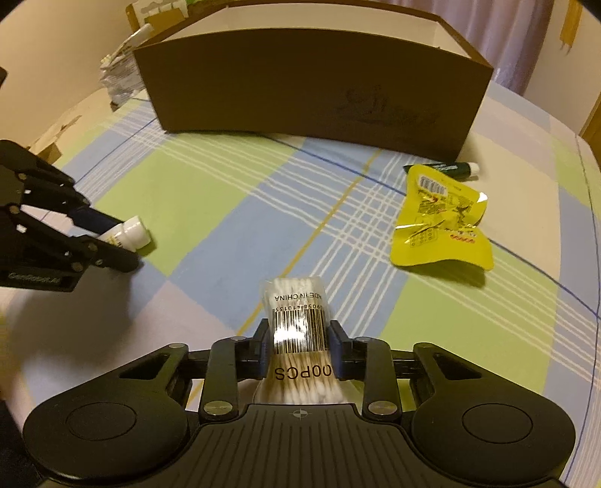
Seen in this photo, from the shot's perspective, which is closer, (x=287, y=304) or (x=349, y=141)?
(x=287, y=304)

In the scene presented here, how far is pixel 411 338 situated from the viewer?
0.17 meters

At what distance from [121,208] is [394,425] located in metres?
0.28

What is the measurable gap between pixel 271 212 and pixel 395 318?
0.12m

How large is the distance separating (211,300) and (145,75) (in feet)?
0.81

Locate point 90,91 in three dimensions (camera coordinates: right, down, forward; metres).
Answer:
(-1.204, -0.973, 1.061)

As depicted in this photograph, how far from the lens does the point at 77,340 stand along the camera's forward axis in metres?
0.17

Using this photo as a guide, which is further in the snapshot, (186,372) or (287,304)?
(287,304)

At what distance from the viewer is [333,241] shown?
0.21 meters

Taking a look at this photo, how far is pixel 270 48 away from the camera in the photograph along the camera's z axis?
187mm

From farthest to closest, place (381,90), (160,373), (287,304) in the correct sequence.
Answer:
1. (381,90)
2. (287,304)
3. (160,373)

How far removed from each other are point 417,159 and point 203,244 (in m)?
0.22

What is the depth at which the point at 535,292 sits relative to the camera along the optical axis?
0.583ft

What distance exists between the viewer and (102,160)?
0.28 metres

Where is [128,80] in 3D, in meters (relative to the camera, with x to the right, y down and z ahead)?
(-0.685, -0.719, 0.803)

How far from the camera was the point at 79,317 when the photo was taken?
0.17 meters

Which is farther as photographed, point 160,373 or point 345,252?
point 345,252

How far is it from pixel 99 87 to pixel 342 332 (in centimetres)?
185.0

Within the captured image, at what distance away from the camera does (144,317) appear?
17.6cm

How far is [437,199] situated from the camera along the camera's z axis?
0.22 metres

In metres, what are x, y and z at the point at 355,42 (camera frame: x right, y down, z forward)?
(0.044, -0.170, 0.168)

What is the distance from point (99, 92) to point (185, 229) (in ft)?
5.34

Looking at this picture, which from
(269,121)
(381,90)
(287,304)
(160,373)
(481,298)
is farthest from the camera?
(269,121)
